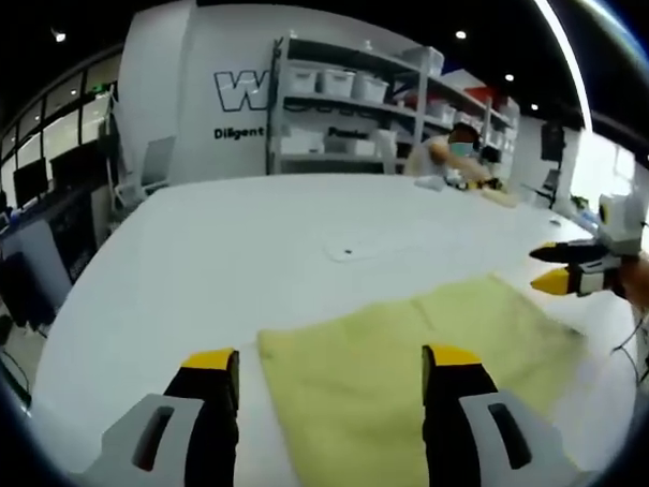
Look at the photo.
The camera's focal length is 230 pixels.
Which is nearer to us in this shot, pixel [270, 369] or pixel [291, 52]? pixel [270, 369]
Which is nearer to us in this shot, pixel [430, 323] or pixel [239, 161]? pixel [430, 323]
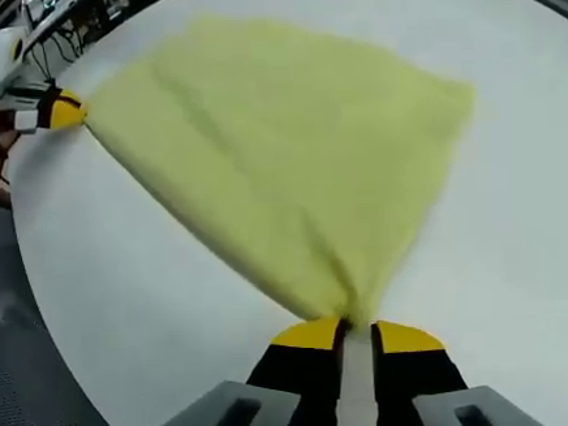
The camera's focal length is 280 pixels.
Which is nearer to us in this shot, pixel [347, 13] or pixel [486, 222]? pixel [486, 222]
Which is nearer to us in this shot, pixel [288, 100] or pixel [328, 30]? pixel [288, 100]
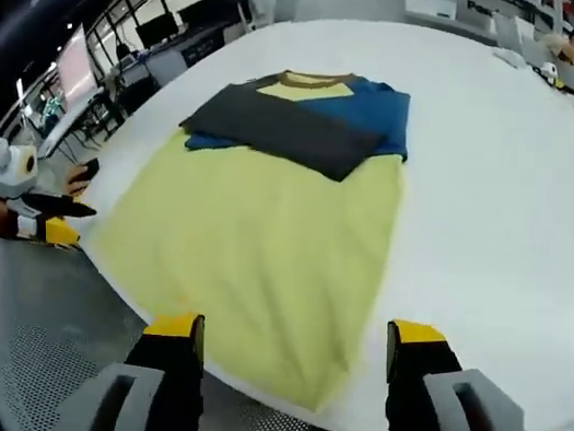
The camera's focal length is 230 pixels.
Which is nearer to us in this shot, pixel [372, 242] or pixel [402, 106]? pixel [372, 242]
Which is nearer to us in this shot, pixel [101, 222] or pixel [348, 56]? pixel [101, 222]
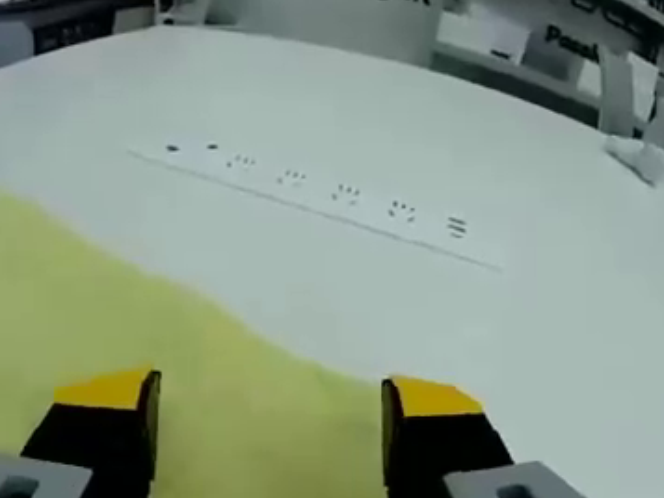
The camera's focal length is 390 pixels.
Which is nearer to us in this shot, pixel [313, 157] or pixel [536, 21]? pixel [313, 157]
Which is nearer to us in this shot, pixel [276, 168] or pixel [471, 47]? pixel [276, 168]
